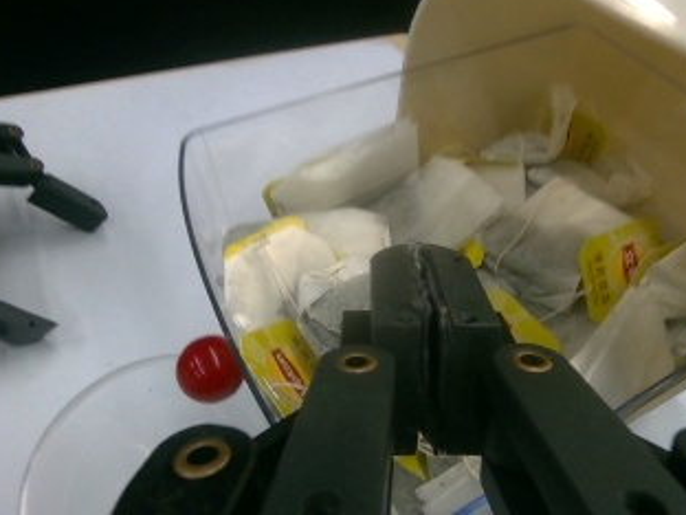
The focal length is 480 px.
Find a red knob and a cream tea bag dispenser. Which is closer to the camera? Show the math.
Red knob: at (209, 368), depth ≈ 11.8 cm
Cream tea bag dispenser: at (618, 75), depth ≈ 18.0 cm
Compare the depths: 11.8 < 18.0
Closer to the camera: red knob
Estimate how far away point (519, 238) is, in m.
0.156
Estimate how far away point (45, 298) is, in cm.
27.1
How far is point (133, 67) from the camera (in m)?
0.572
